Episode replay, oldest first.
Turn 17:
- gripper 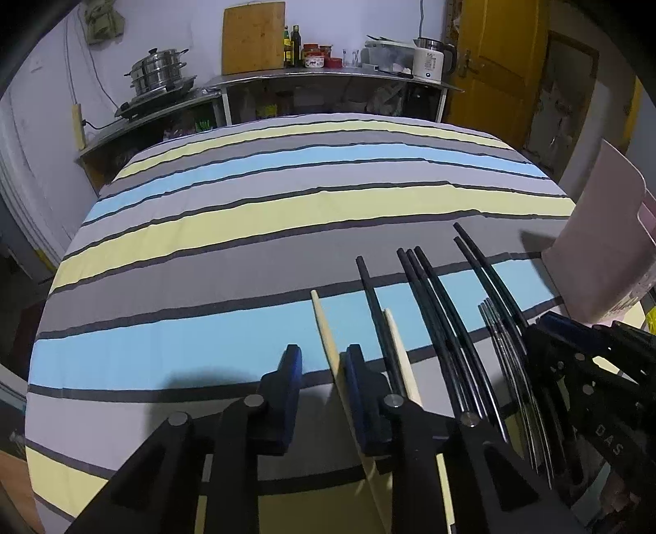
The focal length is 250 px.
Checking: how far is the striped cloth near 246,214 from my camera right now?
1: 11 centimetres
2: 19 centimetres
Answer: 2
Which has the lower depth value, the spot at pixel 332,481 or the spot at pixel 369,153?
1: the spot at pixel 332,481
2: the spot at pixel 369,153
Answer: 1
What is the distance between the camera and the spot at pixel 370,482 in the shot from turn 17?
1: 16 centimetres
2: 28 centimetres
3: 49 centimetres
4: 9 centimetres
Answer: 4
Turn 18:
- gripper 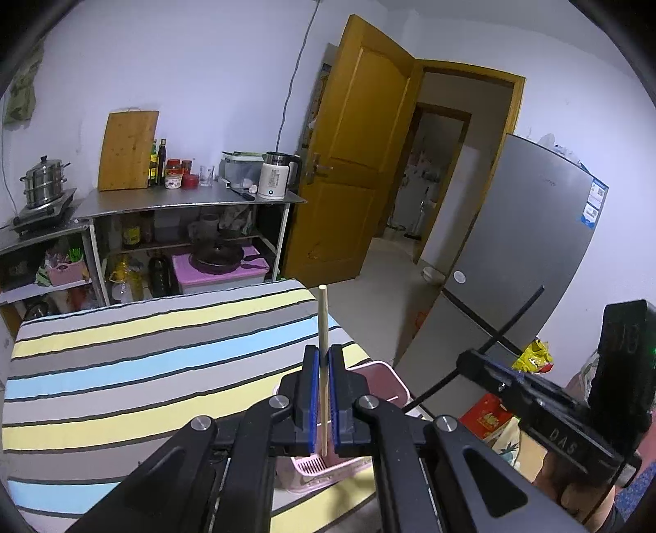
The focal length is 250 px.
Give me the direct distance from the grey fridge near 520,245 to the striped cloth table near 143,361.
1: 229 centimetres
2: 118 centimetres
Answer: 2
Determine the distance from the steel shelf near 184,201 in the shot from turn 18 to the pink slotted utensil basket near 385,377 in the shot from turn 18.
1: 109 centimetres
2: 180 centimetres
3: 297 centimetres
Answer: 1
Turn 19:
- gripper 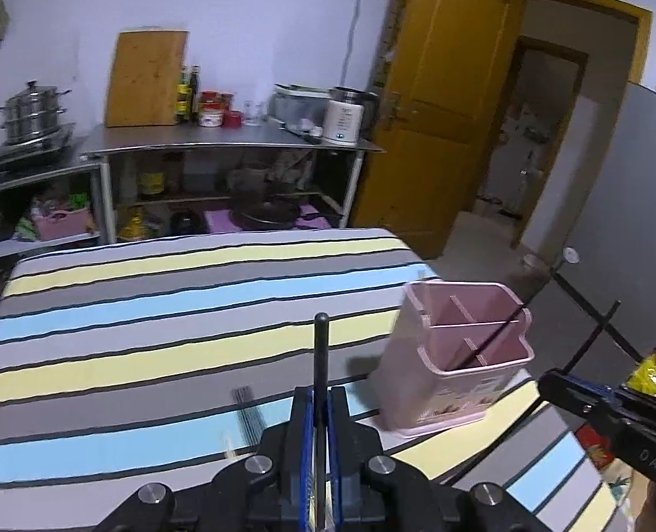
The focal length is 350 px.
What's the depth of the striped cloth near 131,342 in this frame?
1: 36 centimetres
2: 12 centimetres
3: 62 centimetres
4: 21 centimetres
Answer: 1
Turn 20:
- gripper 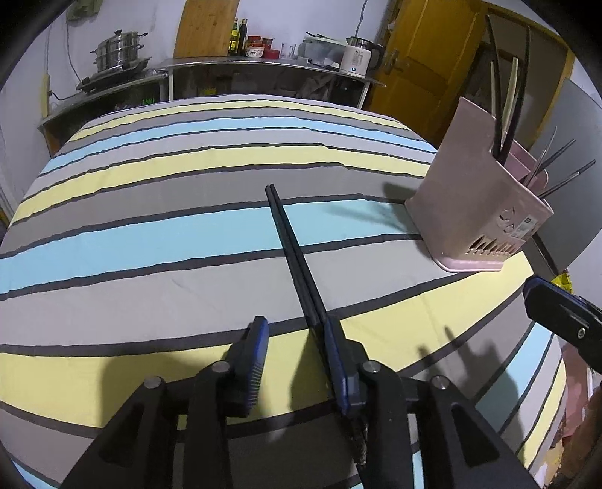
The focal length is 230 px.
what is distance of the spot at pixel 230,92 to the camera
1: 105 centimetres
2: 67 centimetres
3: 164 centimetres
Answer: 1
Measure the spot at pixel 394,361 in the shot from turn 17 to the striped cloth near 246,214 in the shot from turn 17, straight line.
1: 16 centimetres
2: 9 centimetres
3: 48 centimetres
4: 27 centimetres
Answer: 1
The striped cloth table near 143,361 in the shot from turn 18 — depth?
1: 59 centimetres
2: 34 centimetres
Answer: 2
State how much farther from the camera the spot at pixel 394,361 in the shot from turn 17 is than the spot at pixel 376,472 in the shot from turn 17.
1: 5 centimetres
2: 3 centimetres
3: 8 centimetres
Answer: 2
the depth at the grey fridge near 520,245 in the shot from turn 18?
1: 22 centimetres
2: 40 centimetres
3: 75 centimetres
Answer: 3
